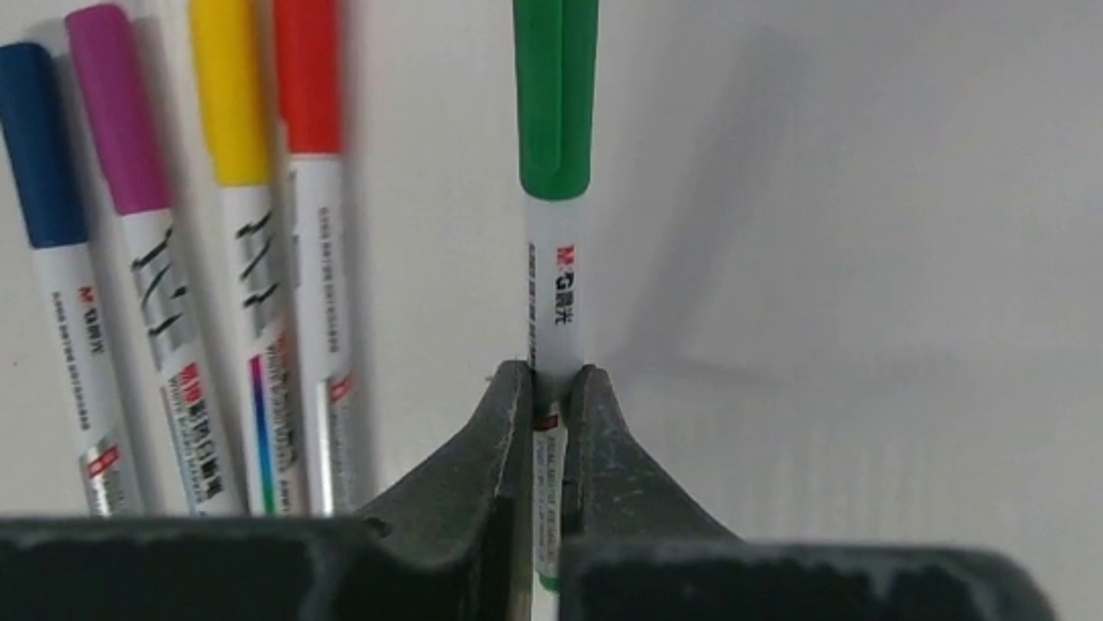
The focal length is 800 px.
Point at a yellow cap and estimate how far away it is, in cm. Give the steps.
Pixel: (224, 45)
Edge pixels: (198, 83), (258, 77)
Size in pixels = √((258 - 198)² + (83 - 77)²) = 60 px
Physical size ≈ 1.2 cm
Depth = focal length · physical size / size in pixels = 800 · 1.2 / 60 = 16.0 cm
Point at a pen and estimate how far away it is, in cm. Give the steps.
Pixel: (102, 45)
Edge pixels: (131, 268), (180, 256)
Size in pixels = √((180 - 131)² + (268 - 256)²) = 50 px
Physical size ≈ 1.0 cm
Depth = focal length · physical size / size in pixels = 800 · 1.0 / 50 = 16.0 cm
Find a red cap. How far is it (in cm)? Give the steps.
Pixel: (306, 31)
Edge pixels: (274, 48), (335, 46)
Size in pixels = √((335 - 274)² + (48 - 46)²) = 61 px
Physical size ≈ 1.2 cm
Depth = focal length · physical size / size in pixels = 800 · 1.2 / 61 = 15.7 cm
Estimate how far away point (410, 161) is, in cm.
17.0
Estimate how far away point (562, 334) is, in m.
0.137
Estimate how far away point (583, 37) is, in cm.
10.7
